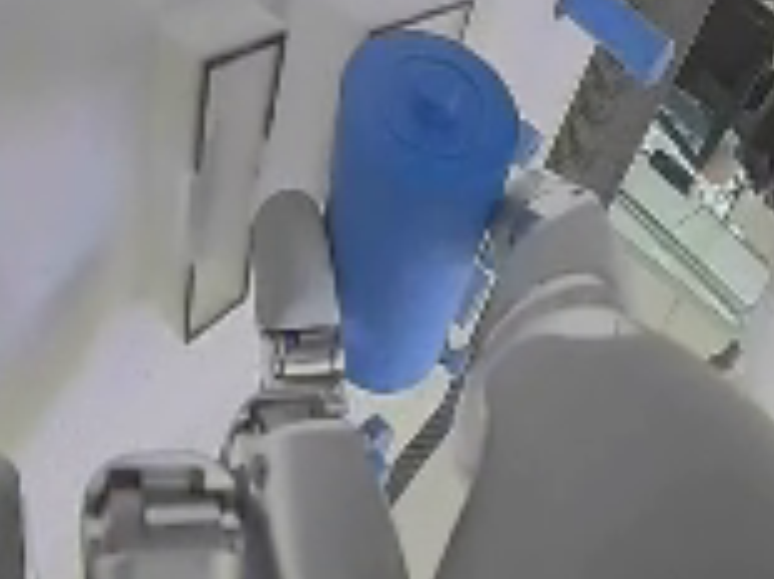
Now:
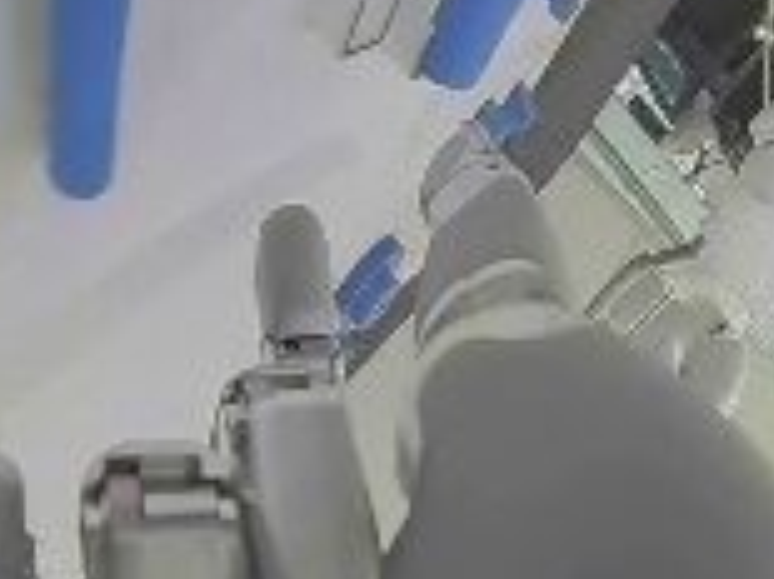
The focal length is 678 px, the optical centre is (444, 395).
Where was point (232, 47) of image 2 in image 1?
[31, 381]
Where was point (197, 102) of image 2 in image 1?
[9, 451]
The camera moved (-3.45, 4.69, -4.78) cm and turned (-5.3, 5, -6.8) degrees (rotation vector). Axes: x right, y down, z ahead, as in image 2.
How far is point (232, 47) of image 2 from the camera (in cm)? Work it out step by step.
Same point in image 1: (31, 381)
Lens distortion: too large to triangulate
Depth by eye ~ 15.5 cm
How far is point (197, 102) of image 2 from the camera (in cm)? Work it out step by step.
Same point in image 1: (9, 451)
Lens distortion: too large to triangulate
Depth by eye ~ 15.9 cm
